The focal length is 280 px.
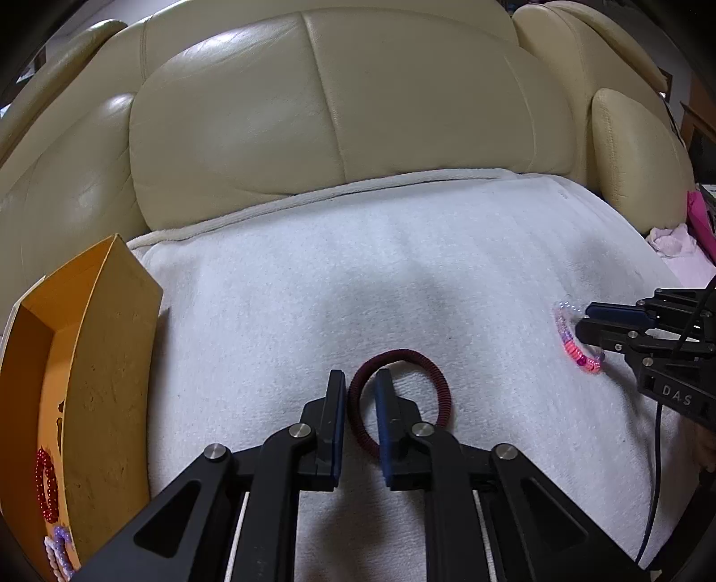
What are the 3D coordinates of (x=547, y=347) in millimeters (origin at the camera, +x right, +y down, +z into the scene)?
(114, 24, 136)

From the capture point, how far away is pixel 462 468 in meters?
0.061

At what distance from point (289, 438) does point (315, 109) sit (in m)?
0.264

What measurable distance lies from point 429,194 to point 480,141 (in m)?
0.114

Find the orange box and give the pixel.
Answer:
[112,358]

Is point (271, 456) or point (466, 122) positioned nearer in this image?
point (271, 456)

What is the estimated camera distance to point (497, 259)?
18.2 cm

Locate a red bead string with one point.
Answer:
(47, 484)

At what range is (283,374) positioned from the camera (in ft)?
0.447

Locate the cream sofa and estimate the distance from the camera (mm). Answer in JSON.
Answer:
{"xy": [313, 112], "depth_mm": 210}

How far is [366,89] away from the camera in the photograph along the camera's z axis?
0.208 m

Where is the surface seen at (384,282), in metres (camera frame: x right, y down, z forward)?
(0.017, -0.016, 0.171)

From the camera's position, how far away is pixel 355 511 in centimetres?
9.3

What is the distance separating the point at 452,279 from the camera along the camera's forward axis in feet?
0.560

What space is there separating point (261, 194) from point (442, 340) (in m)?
0.214

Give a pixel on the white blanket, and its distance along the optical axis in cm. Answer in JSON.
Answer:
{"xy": [403, 269], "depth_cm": 17.8}

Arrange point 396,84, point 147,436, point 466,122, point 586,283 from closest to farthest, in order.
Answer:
point 147,436
point 586,283
point 396,84
point 466,122

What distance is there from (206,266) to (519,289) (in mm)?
238

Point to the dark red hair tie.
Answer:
[403,394]

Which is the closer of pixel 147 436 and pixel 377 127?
pixel 147 436

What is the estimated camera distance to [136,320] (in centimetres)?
13.1

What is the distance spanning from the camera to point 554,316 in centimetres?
15.0
